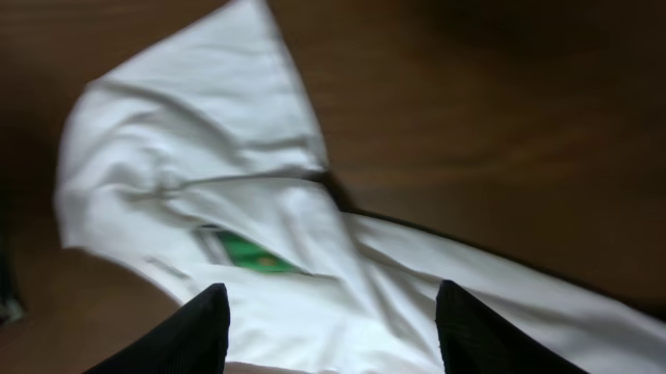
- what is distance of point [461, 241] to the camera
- 27.7 cm
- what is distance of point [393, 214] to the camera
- 28.5 cm
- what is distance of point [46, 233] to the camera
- 35.0 cm
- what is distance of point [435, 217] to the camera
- 27.9 cm
